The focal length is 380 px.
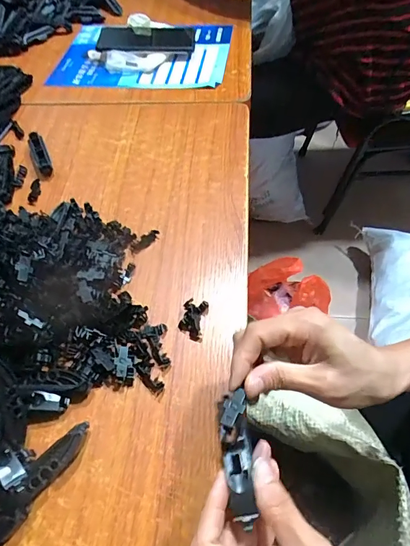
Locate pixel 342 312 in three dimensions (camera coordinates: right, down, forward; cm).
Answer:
(36.1, 10.3, 100.5)

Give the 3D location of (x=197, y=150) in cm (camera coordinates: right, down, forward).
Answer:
(-1.0, -15.9, 49.9)

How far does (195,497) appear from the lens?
0.286m

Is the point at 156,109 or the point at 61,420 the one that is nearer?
the point at 61,420

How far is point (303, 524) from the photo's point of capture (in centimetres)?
20.6

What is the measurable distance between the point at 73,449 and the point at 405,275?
0.832 meters

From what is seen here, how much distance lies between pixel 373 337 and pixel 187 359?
2.199ft

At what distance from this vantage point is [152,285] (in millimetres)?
393

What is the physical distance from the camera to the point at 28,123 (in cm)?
55.5

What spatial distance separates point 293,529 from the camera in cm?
20.3

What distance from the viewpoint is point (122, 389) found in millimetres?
333

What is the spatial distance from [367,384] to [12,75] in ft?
2.181

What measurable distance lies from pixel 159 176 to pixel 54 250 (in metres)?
0.166

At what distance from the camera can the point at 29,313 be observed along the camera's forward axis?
33.5cm

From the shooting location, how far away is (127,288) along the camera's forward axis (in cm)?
39.0

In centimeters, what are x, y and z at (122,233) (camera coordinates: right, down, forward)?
(-9.1, -4.4, 42.2)

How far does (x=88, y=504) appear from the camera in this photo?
11.33 inches

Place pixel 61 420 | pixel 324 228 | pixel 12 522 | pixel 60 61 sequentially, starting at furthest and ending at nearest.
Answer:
1. pixel 324 228
2. pixel 60 61
3. pixel 61 420
4. pixel 12 522

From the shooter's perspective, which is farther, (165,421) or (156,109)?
(156,109)

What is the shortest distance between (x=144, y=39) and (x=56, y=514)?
0.688 meters

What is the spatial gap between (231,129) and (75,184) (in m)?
0.217

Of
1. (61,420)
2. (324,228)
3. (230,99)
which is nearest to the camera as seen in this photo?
(61,420)

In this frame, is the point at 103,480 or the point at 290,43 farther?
the point at 290,43
